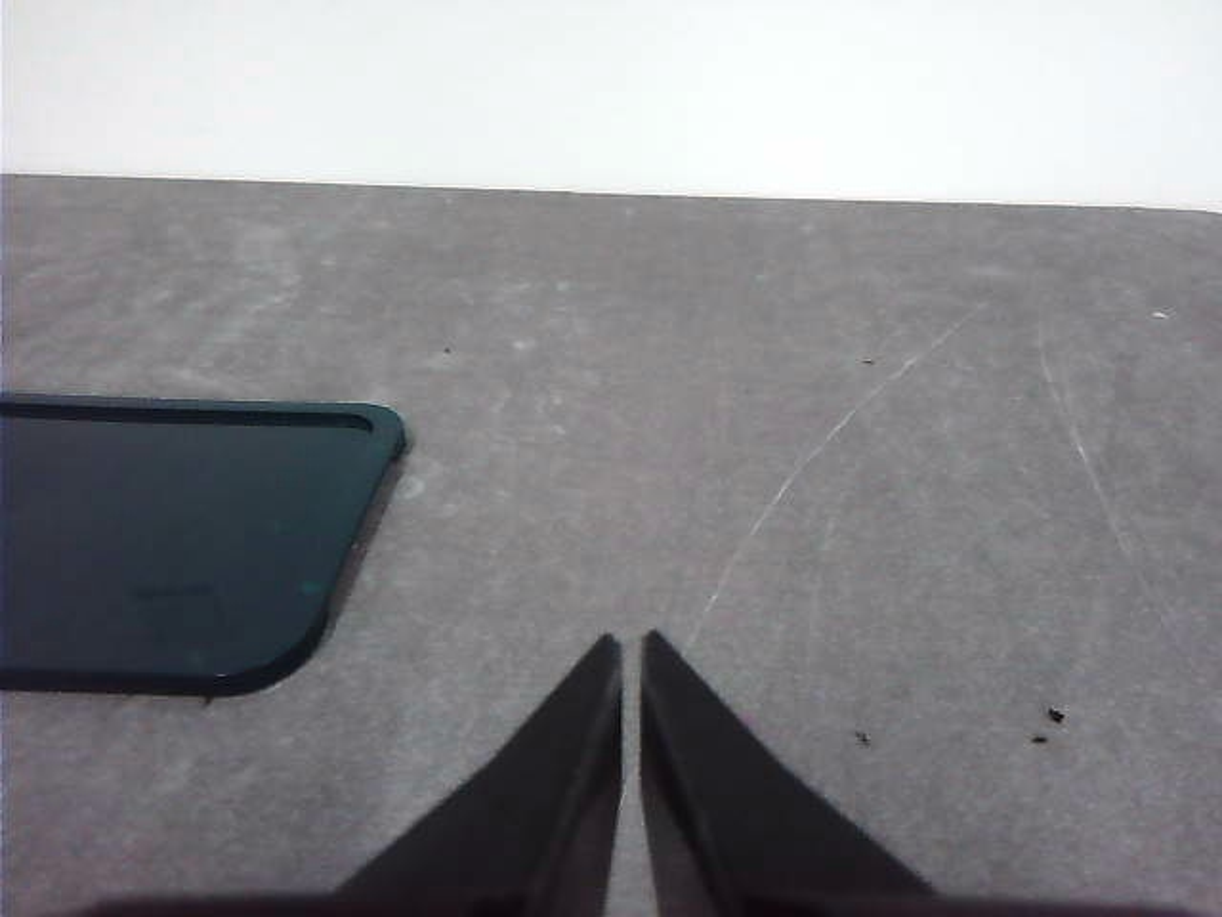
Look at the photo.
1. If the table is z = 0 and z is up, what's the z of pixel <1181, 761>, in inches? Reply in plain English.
Its height is 0.0 in.
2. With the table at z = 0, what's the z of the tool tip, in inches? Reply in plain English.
I'd estimate 4.6 in.
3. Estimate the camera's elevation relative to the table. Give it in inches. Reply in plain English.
It's 8.2 in up.
